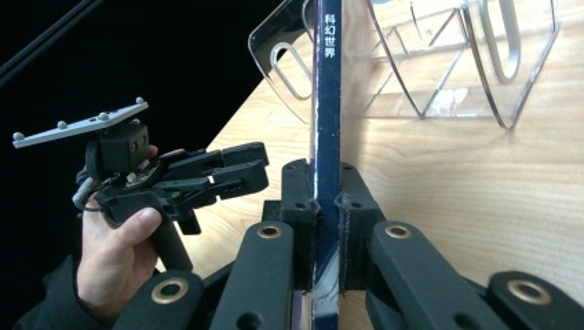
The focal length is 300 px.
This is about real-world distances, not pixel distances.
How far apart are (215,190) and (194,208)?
0.020 metres

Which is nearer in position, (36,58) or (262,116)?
(262,116)

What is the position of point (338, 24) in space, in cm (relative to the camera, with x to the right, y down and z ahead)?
(1.4, -4.1, 8.8)

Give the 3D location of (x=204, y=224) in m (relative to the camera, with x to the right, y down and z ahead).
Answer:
(-0.127, 0.088, 0.437)

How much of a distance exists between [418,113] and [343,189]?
9.75 inches

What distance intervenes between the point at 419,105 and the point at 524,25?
12.4cm

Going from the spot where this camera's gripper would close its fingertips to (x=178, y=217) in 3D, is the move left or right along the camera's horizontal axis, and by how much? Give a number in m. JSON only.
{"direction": "left", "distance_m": 0.091}

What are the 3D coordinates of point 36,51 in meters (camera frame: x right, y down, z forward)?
(-0.874, -0.389, 1.020)

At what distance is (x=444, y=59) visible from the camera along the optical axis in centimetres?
33.9

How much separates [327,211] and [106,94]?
1361 mm

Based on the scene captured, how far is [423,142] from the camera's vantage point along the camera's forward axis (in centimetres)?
28.0

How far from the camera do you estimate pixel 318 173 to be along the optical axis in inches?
3.35

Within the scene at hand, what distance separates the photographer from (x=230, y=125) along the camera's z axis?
0.634 metres

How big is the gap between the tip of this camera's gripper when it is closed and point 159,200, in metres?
0.150

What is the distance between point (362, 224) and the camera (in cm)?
7.8

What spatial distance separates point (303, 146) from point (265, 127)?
0.135m

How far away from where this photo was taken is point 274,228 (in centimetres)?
7.3

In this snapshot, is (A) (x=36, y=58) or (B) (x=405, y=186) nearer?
(B) (x=405, y=186)

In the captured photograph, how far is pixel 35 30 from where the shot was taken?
1022 millimetres

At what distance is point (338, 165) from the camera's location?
0.085 meters

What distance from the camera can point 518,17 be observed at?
0.308 m

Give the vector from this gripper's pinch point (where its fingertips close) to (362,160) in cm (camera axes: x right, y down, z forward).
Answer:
(6.7, -1.1, 20.3)

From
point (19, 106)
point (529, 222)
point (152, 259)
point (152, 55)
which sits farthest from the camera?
point (152, 55)

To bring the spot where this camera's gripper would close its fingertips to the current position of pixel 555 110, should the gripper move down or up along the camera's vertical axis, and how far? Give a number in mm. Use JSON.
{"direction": "up", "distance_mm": 47}

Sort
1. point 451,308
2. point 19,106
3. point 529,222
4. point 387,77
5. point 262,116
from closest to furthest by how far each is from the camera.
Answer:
point 451,308 → point 529,222 → point 387,77 → point 262,116 → point 19,106

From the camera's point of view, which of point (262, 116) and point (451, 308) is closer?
point (451, 308)

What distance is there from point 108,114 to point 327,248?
0.758ft
